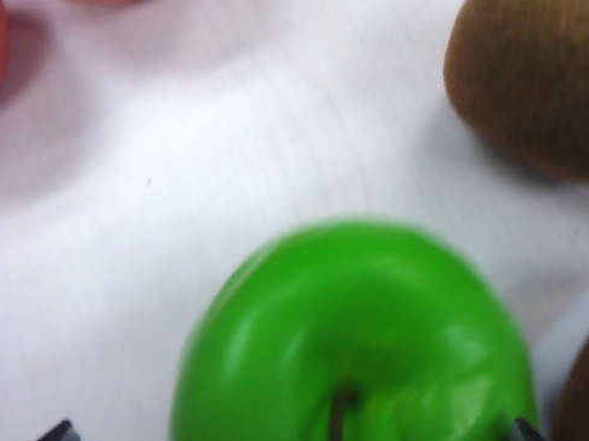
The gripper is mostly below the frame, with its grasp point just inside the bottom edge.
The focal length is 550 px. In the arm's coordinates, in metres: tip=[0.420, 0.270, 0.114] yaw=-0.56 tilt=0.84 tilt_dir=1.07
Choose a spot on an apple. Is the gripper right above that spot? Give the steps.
Apple: at (357, 367)
Going straight down, the gripper lands at: (297, 425)
Error right in the picture ~ 0.011 m
Error up in the picture ~ 0.011 m
Picture right, in the arm's axes = (cos(yaw), sin(yaw)) = (cos(-0.56), sin(-0.56)) = (0.847, -0.531)
Picture up, in the arm's axes = (-sin(yaw), cos(yaw)) = (0.531, 0.847)
Move = error right * picture right + error up * picture up = 0.011 * (0.847, -0.531) + 0.011 * (0.531, 0.847) = (0.015, 0.003) m
New position = tip + move = (0.420, 0.270) + (0.015, 0.003) = (0.435, 0.273) m
Distance to move = sqrt(0.015**2 + 0.003**2) = 0.015 m
Lined up (within 0.02 m)? 0.015 < 0.02, so yes
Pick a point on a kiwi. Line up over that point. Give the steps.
Kiwi: at (585, 62)
Going straight down, the gripper lands at: (297, 425)
Error right in the picture ~ 0.064 m
Error up in the picture ~ 0.083 m
Picture right, in the arm's axes = (cos(yaw), sin(yaw)) = (cos(-0.56), sin(-0.56)) = (0.847, -0.531)
Picture up, in the arm's axes = (-sin(yaw), cos(yaw)) = (0.531, 0.847)
Move = error right * picture right + error up * picture up = 0.064 * (0.847, -0.531) + 0.083 * (0.531, 0.847) = (0.098, 0.036) m
New position = tip + move = (0.420, 0.270) + (0.098, 0.036) = (0.518, 0.306) m
Distance to move = sqrt(0.098**2 + 0.036**2) = 0.104 m
Lined up before moving (within 0.02 m)? 0.104 >= 0.02, so no
